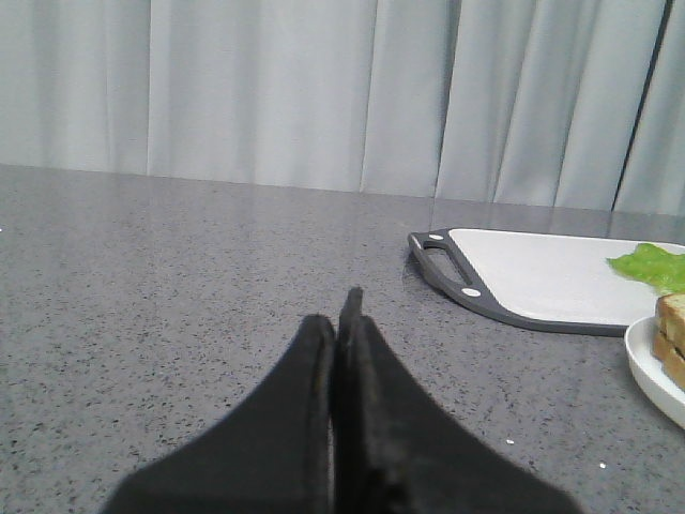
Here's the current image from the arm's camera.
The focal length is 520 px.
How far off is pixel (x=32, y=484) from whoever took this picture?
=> 8.6 in
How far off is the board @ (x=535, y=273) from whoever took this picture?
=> 19.5 in
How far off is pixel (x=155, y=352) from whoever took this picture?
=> 12.7 in
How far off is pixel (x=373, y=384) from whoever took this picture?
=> 3.5 in
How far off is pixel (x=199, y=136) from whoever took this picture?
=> 29.9 in
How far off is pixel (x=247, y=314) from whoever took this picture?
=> 14.9 in
